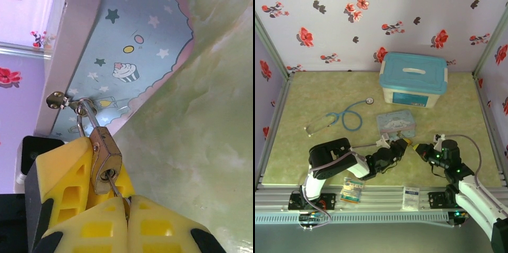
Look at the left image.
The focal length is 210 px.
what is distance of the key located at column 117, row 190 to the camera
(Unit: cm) It's roughly 10.6 centimeters from the lens.
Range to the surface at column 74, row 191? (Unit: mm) Roughly 112 millimeters from the viewpoint.
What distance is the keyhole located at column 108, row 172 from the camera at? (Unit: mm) 110 millimeters or so.
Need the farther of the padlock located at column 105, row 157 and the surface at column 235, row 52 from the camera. My answer is the surface at column 235, row 52.
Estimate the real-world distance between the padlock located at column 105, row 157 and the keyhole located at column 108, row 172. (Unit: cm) They're about 1.2 centimeters apart.
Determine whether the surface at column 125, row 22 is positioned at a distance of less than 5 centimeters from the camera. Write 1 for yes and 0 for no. 0
